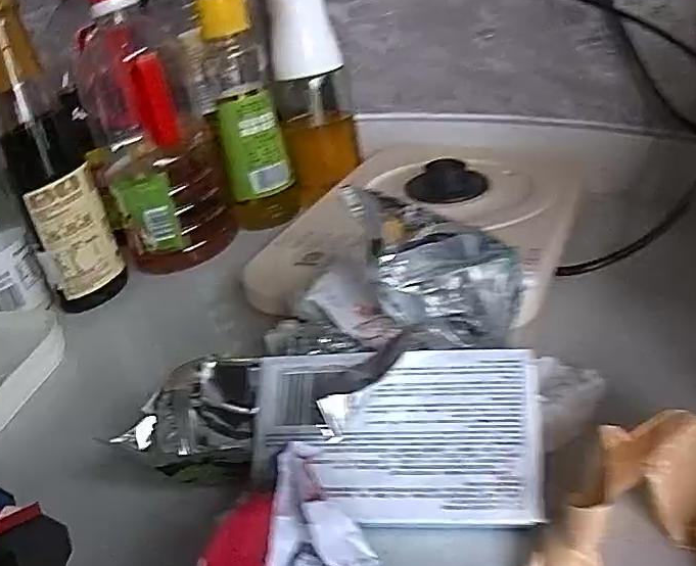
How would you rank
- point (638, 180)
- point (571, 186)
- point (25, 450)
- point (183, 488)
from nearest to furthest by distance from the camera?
point (183, 488), point (25, 450), point (571, 186), point (638, 180)

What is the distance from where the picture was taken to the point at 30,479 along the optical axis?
0.943ft

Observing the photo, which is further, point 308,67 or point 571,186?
point 308,67

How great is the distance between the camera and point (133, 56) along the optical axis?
38.2cm

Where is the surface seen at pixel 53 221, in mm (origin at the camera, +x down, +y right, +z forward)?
(-52, -199, 397)

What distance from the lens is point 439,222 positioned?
0.768 feet

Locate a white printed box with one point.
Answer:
(434, 440)

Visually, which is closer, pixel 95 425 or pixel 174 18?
pixel 95 425

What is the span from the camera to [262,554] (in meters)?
0.154

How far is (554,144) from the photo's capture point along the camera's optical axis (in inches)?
17.88

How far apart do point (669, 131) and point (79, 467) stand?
1.451 ft

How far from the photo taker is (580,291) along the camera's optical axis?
1.108 feet

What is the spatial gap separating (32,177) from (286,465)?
31.0 cm

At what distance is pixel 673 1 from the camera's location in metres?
0.368

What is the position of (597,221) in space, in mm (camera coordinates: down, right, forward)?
(-49, 168, 409)

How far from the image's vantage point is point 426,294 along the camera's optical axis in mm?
238

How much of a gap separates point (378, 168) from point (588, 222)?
159 millimetres

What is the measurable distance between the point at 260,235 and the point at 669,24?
1.108ft
